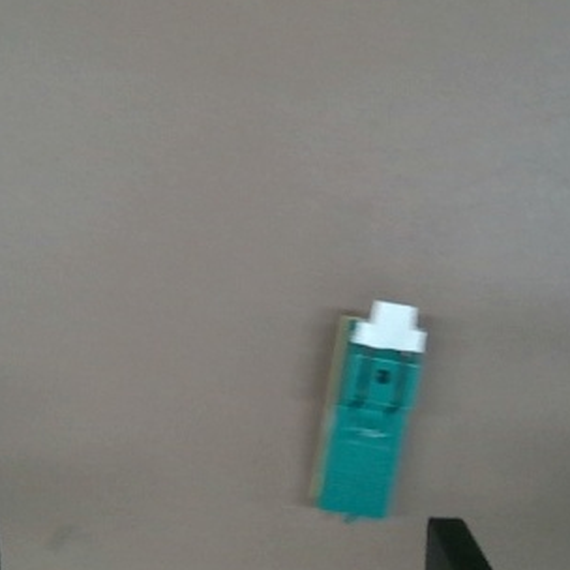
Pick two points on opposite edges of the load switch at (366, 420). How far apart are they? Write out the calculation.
Actual size ≈ 13.9 cm
Edges: (348, 517), (389, 301)
Size in pixels = √((389 − 348)² + (517 − 301)²) = 220 px
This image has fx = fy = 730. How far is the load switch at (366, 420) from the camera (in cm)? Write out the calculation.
Depth = focal length × actual size ÷ size in pixels = 730 × 13.9 ÷ 220 = 46.1 cm
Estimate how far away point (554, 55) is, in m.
0.472
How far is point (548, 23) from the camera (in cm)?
47.2
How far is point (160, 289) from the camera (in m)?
0.471
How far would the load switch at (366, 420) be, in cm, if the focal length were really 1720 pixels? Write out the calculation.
Depth = focal length × actual size ÷ size in pixels = 1720 × 13.9 ÷ 220 = 108.7 cm
